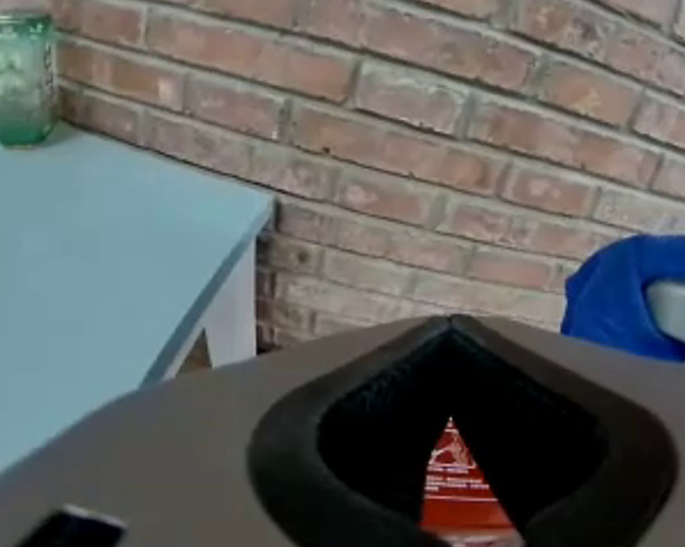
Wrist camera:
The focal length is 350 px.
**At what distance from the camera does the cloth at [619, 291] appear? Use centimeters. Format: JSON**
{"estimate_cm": 14.0}

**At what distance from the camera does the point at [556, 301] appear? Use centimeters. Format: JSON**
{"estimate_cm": 44.6}

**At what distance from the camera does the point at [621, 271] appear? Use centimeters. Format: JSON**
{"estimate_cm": 14.1}

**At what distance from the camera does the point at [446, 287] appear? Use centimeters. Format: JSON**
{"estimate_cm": 46.0}

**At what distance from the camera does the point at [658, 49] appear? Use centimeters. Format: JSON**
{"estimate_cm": 20.4}

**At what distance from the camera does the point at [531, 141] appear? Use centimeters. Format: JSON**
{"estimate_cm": 30.8}

